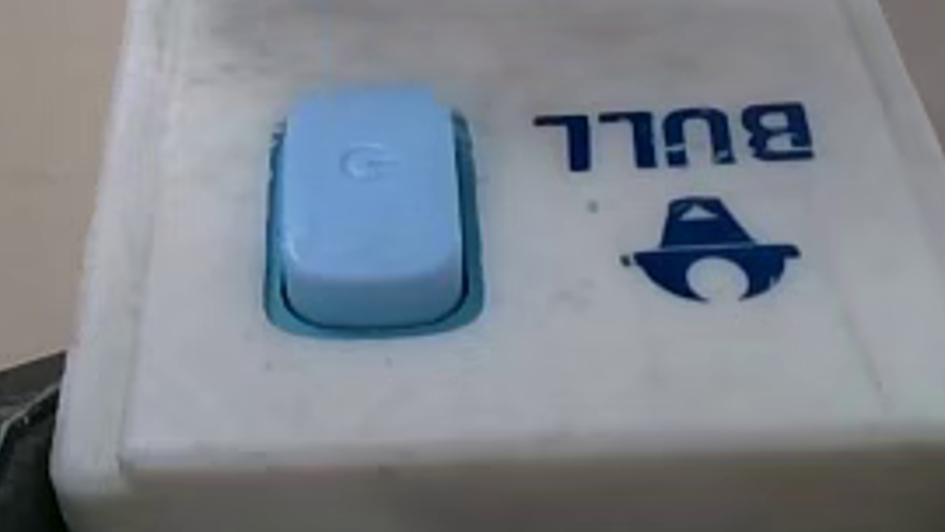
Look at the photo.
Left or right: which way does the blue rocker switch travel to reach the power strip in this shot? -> right
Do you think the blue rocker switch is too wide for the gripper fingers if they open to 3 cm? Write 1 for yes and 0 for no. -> 0
